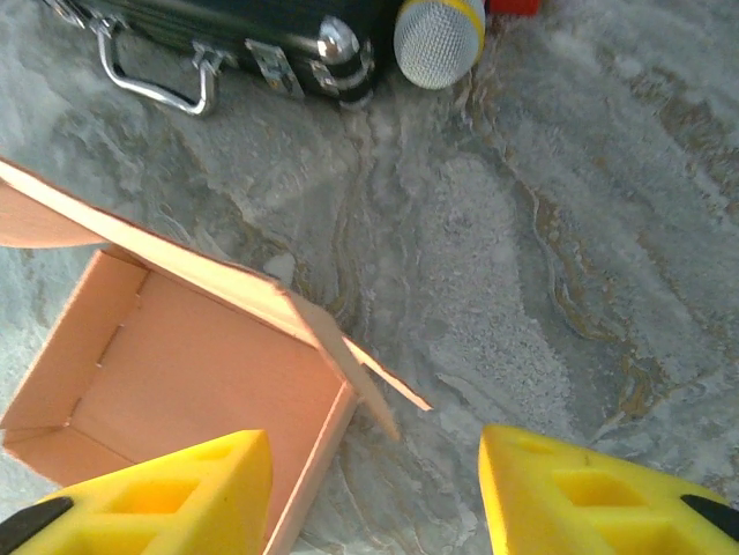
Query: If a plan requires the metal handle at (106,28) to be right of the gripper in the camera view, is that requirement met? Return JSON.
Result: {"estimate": "no"}
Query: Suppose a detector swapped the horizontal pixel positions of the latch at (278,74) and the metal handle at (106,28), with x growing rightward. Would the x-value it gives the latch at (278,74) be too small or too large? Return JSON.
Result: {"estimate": "too small"}
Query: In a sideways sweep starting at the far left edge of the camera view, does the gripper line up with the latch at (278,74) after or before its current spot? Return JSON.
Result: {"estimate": "before"}
